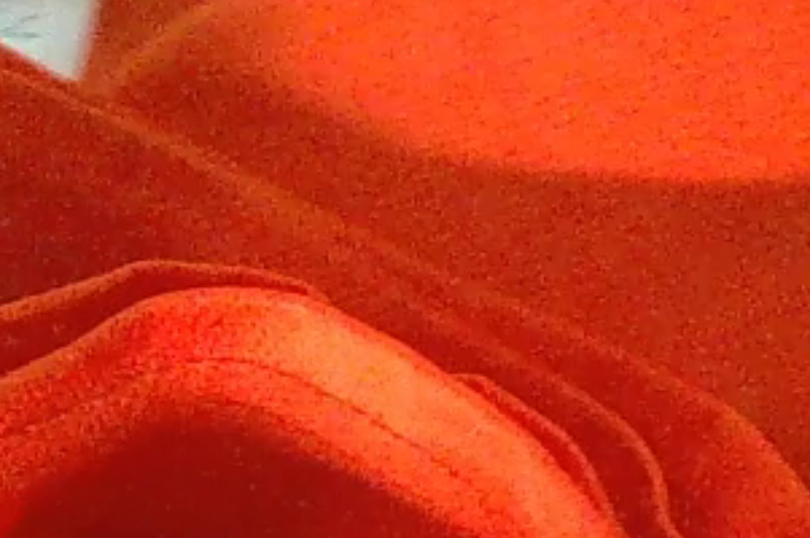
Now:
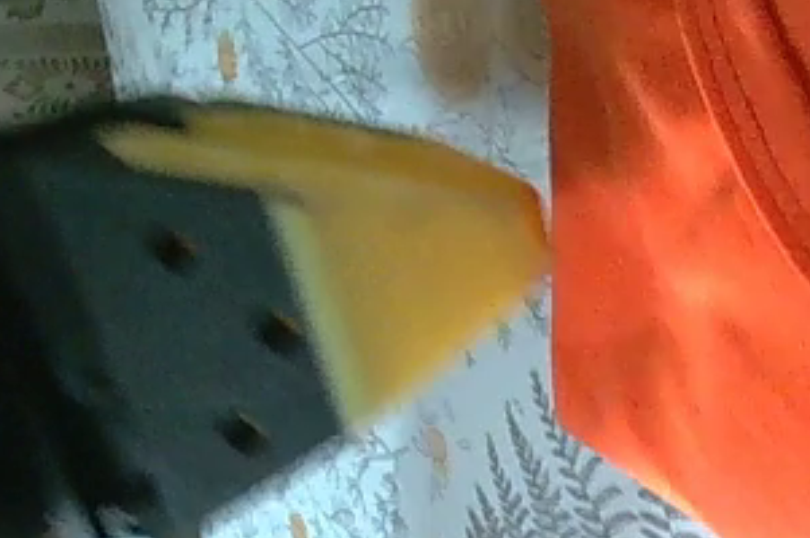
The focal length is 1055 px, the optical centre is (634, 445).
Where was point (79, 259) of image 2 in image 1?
out of view
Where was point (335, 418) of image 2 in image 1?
moved
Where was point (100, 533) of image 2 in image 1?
out of view
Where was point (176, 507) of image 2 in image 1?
out of view
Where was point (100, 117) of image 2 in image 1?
moved
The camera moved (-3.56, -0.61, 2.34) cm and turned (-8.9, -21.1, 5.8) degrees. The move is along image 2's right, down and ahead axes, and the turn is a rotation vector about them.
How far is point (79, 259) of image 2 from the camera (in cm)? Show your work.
Match in image 1: out of view, so can't triangulate
Estimated depth ≈ 14.5 cm
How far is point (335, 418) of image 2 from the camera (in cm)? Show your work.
Match in image 1: it moved, so can't triangulate
Estimated depth ≈ 15.1 cm
